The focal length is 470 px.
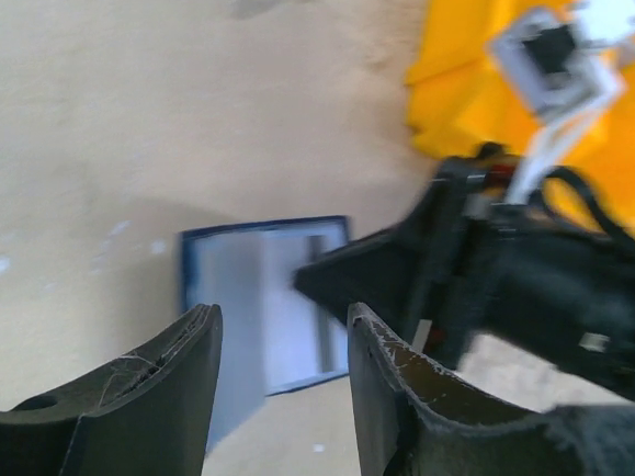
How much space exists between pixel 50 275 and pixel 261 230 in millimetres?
110

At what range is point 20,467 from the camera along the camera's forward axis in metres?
0.047

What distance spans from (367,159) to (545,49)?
16.4 centimetres

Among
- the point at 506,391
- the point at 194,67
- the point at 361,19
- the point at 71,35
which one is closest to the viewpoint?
the point at 71,35

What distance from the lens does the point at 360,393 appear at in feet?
0.367

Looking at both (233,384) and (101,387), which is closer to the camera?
(101,387)

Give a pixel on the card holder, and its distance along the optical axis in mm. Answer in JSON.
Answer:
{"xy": [258, 285], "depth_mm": 271}

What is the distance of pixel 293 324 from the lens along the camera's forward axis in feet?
0.929

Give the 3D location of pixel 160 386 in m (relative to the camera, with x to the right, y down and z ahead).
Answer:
(-0.028, 0.027, 0.084)

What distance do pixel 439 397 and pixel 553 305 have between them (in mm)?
128

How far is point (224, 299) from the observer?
0.257 meters

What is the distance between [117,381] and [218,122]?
205 millimetres

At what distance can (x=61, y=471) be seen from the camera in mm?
50

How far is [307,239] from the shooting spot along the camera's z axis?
0.288 metres

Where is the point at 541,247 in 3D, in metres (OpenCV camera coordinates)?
(0.089, 0.004, 0.188)

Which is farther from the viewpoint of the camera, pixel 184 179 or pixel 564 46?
pixel 184 179

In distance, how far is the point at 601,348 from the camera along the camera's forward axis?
0.177 m

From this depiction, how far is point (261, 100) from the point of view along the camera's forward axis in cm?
28.0
